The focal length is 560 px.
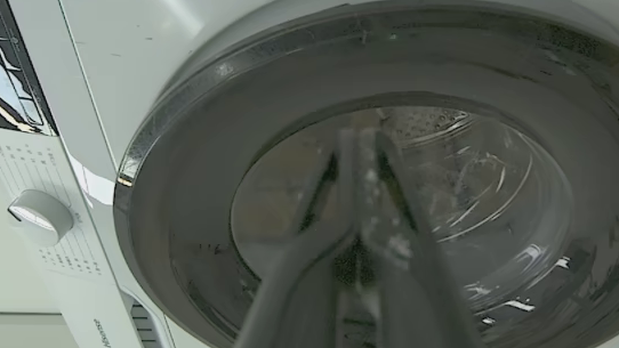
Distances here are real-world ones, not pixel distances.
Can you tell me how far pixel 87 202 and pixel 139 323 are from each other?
0.185m

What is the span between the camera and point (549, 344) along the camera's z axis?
1.878ft

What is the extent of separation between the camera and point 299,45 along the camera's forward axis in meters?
0.332

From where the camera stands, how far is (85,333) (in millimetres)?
717

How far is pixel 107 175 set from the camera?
51.7cm

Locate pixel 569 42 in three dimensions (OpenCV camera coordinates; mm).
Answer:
(158, -80, 323)

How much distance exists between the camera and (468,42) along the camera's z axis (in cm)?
33.0

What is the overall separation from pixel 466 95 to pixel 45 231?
0.425 m

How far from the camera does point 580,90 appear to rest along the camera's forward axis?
355 millimetres

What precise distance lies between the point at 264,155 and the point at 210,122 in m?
0.064

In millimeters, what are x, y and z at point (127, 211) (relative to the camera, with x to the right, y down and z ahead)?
(-141, 28, 450)

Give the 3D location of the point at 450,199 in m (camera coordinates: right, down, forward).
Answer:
(0.140, 0.025, 0.556)

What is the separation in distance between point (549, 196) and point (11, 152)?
49.3 centimetres

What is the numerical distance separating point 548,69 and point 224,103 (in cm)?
21.2

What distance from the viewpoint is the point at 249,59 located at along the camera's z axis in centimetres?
34.3

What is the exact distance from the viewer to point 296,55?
336 mm

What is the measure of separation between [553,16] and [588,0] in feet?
0.210

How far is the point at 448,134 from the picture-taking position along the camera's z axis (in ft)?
1.617

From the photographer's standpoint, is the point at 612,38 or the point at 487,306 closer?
the point at 612,38

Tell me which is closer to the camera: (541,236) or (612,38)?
(612,38)
